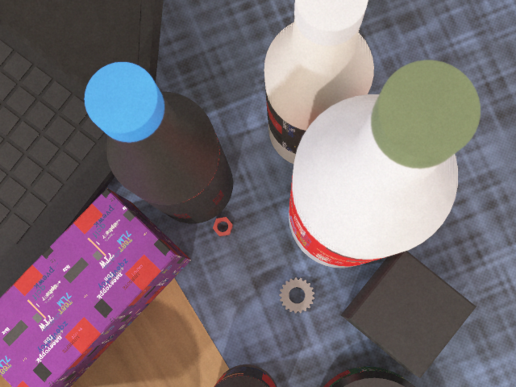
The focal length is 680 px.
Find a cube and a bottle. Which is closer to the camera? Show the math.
Cube: at (408, 311), depth ~ 43.1 cm
Bottle: at (160, 143), depth ~ 31.2 cm
Compare the depths: 31.2 < 43.1
Closer: bottle
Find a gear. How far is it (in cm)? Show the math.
Pixel: (304, 288)
Endpoints: (291, 279), (301, 310)
Span in the image = sqrt((301 - 291)**2 + (310 - 279)**2) = 33 px
Real span ~ 2.3 cm
Distance = focal length * real span / span in the image = 680 * 2.3 / 33 = 47.4 cm
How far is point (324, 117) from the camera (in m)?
0.311
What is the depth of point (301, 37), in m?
0.303
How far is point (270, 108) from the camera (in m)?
0.405
